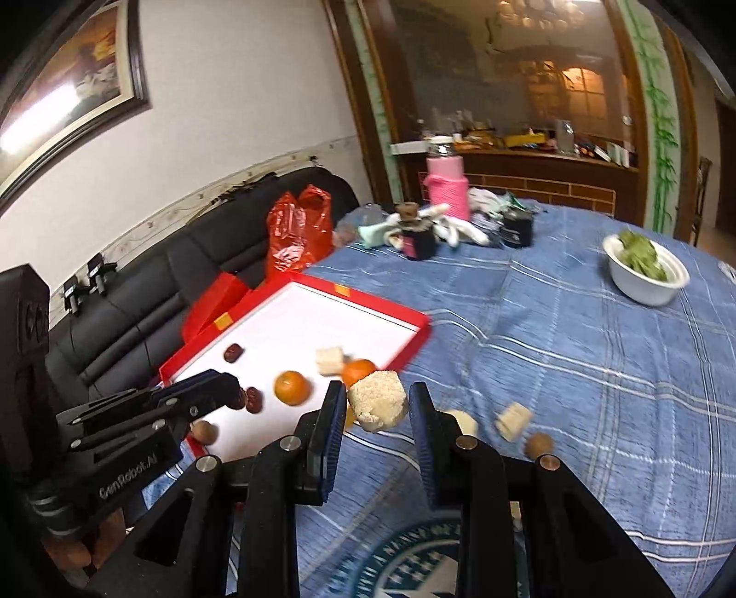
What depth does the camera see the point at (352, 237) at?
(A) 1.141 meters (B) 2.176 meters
A
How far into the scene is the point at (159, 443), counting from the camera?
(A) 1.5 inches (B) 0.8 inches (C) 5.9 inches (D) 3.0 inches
D
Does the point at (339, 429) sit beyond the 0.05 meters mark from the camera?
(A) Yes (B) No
A
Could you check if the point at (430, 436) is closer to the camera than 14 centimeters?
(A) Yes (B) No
A
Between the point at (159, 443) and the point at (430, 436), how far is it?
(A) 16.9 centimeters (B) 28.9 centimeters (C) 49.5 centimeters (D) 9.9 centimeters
D
